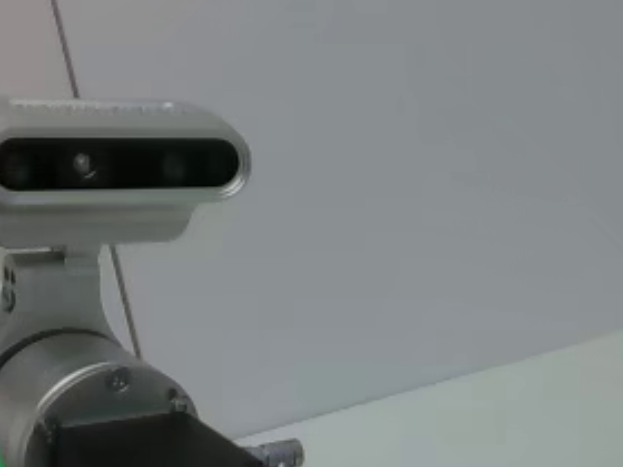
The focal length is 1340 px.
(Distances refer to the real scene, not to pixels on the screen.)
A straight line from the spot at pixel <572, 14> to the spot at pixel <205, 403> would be 14.1 inches long.
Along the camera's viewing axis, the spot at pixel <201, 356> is 33.9 inches out.
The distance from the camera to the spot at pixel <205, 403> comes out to 34.0 inches.
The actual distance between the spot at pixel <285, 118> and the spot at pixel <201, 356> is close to 6.3 inches.
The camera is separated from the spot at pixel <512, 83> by 35.5 inches.
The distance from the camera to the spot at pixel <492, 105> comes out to 35.4 inches.
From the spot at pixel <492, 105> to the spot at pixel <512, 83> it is 0.8 inches.
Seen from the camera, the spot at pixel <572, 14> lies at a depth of 35.8 inches.
